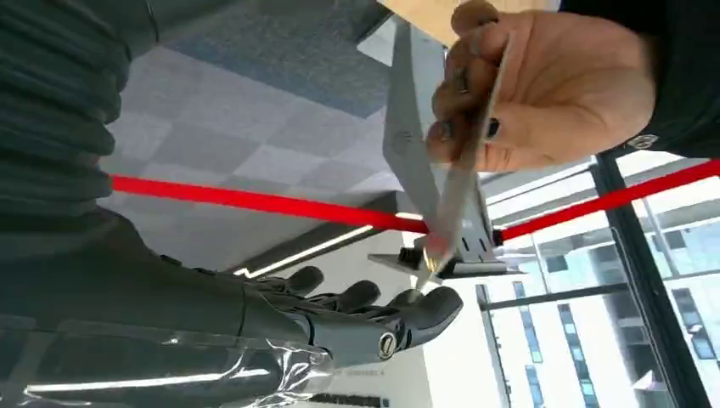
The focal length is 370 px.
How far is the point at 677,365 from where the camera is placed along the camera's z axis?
8.054 feet

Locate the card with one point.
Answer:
(464, 182)

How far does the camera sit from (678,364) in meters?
2.454

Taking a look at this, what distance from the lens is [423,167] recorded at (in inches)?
48.86
